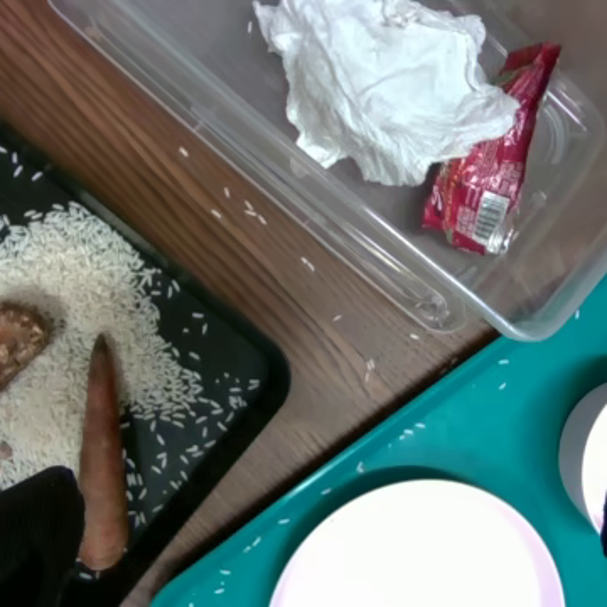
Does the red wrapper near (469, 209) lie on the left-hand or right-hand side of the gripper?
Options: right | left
right
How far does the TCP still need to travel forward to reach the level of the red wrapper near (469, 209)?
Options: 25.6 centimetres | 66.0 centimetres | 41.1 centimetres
25.6 centimetres
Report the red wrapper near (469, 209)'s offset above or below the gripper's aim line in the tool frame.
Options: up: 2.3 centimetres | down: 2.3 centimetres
down: 2.3 centimetres
